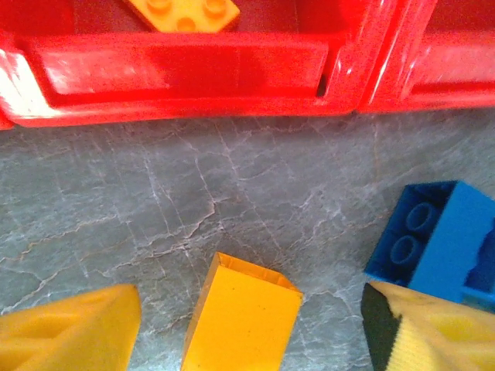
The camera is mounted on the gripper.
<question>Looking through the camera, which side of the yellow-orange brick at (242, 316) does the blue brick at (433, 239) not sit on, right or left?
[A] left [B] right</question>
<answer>A</answer>
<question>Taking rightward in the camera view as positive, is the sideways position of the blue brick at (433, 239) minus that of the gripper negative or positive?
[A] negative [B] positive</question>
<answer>B</answer>
